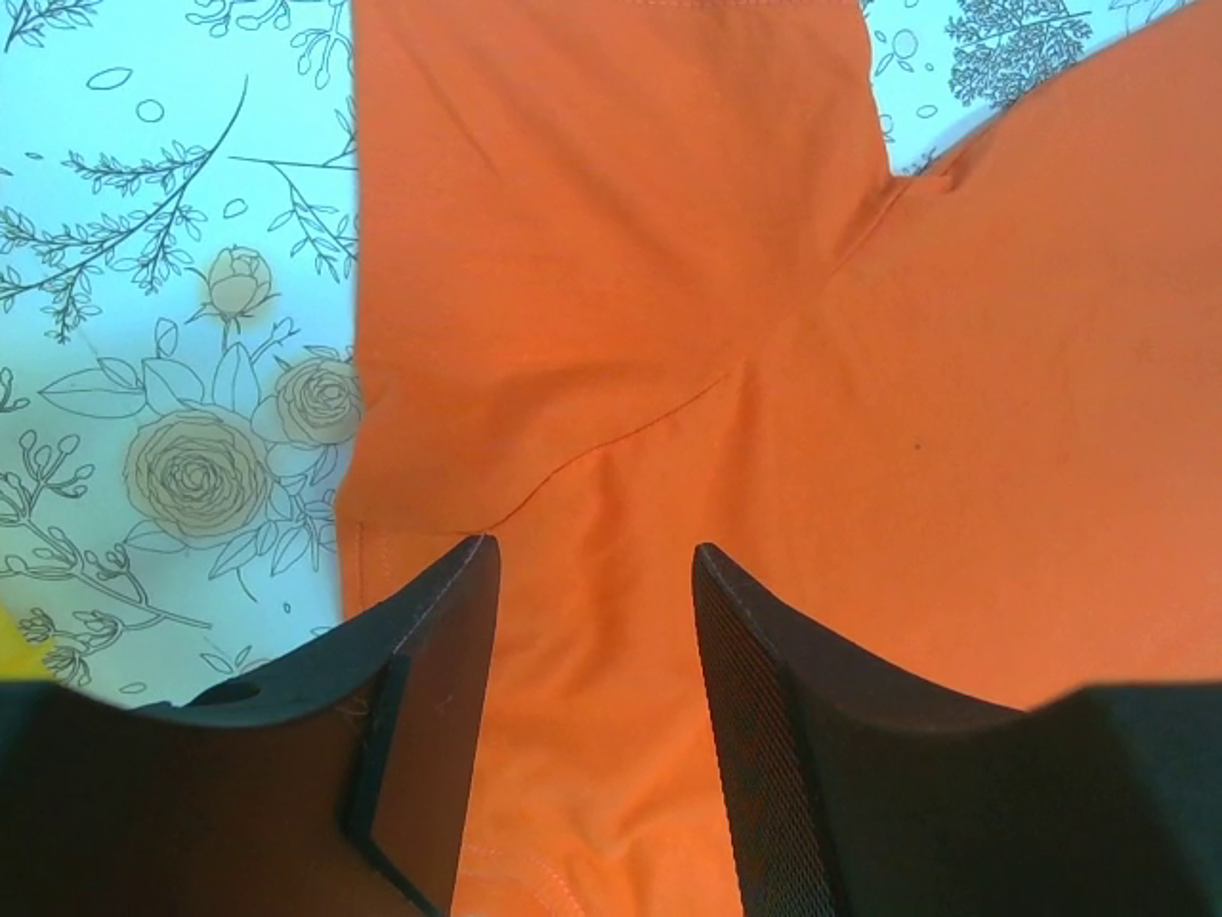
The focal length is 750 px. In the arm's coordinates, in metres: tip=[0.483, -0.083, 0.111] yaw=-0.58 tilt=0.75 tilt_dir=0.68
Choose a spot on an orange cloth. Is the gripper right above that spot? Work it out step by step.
Orange cloth: pixel (669, 323)
Going straight down, the gripper lands at: (512, 475)
Offset right in the image ~ 0.050 m
Offset up in the image ~ 0.047 m
Image right, in the arm's axes = (cos(yaw), sin(yaw)) = (cos(-0.58), sin(-0.58)) = (0.836, -0.548)
Image up, in the arm's axes = (-sin(yaw), cos(yaw)) = (0.548, 0.836)
Move = offset right * image right + offset up * image up = 0.050 * (0.836, -0.548) + 0.047 * (0.548, 0.836) = (0.068, 0.012) m
Goal = tip + move = (0.483, -0.083) + (0.068, 0.012) = (0.551, -0.071) m
Length of the move = sqrt(0.068**2 + 0.012**2) = 0.069 m
Lined up (within 0.02 m)? 0.069 >= 0.02, so no
